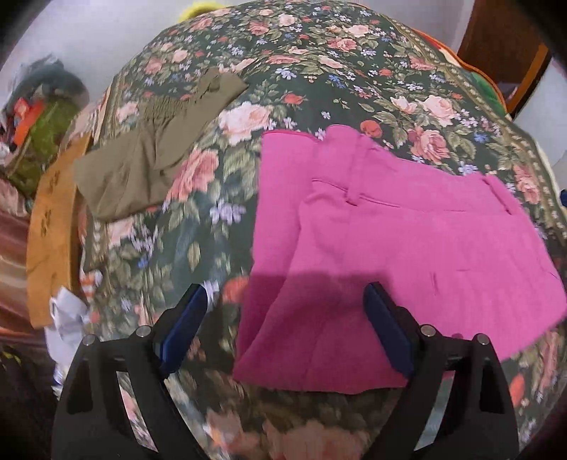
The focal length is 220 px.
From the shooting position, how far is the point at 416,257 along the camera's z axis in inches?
4.35

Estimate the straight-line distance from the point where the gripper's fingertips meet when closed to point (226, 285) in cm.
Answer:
4.0

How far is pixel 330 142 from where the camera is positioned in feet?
0.476

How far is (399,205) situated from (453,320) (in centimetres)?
8.1

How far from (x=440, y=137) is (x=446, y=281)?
20.1 centimetres

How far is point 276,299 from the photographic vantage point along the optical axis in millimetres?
107

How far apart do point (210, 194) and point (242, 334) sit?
11.2 cm

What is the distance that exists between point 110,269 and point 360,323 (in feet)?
0.967

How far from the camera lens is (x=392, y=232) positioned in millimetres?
119

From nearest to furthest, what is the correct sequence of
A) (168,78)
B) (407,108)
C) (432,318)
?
(432,318) → (407,108) → (168,78)

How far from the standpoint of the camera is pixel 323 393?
0.308 ft

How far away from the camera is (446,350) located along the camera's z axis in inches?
2.06

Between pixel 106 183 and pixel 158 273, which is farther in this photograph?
pixel 106 183

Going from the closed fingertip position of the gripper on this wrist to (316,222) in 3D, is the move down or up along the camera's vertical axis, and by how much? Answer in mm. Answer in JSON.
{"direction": "up", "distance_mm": 38}

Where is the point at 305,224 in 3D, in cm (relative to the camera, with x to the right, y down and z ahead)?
(1.2, -0.2, 12.4)

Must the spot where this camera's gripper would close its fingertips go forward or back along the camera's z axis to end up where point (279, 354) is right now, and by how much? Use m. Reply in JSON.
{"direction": "back", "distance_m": 0.036}

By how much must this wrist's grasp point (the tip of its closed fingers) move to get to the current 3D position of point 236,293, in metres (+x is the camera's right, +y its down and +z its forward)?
(-0.031, 0.007, 0.005)

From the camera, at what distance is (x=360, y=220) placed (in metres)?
0.123

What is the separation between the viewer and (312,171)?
14.1 centimetres

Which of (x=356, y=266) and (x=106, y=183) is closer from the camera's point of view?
(x=356, y=266)

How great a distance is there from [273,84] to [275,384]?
0.269 metres

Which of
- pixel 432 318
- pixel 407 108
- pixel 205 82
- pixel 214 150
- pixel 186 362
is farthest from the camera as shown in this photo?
pixel 205 82

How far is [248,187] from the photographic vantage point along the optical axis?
0.559ft

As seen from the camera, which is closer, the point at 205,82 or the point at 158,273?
the point at 158,273

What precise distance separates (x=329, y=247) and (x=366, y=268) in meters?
0.024

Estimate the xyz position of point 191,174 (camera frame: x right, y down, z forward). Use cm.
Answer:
(-8.4, -4.9, 17.9)

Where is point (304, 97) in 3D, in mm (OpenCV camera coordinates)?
(22, -139, 202)
